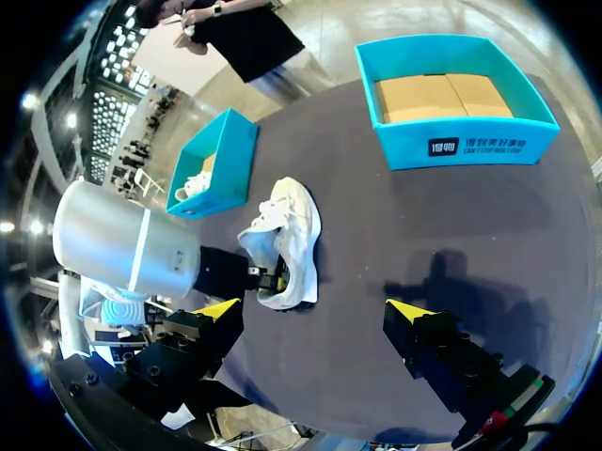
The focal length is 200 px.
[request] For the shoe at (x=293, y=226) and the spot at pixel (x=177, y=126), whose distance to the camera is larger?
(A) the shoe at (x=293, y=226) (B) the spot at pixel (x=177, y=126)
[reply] B
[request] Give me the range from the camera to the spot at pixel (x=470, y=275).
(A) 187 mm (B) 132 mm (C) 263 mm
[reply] C
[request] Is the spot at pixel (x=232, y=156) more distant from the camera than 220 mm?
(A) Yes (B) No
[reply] A
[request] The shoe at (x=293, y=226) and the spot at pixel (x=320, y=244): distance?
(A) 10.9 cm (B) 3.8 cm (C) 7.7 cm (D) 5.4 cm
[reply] C
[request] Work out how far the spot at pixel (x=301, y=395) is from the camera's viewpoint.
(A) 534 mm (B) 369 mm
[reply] B
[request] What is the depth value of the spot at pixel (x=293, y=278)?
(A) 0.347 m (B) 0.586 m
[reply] A
